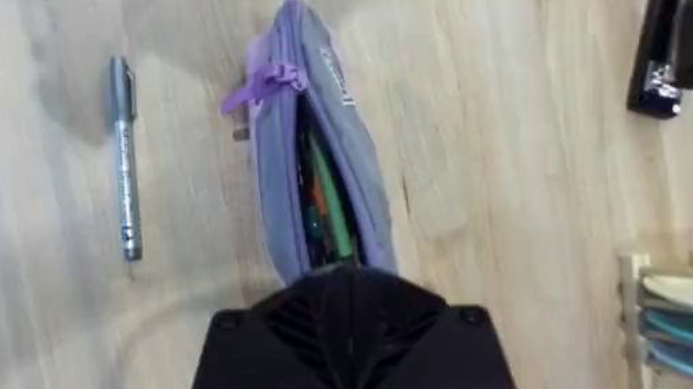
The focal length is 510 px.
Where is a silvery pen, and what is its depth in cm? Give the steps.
Position in the image: (125, 157)
Endpoints: (120, 56), (132, 261)
Size in the image = sqrt((132 - 120)^2 + (261 - 56)^2) = 205 px
True size: about 14.3 cm
Distance = focal length * true size / size in the image = 510 * 14.3 / 205 = 35.6 cm
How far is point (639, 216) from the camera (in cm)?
42.3
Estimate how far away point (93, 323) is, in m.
0.358
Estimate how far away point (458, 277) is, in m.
0.399
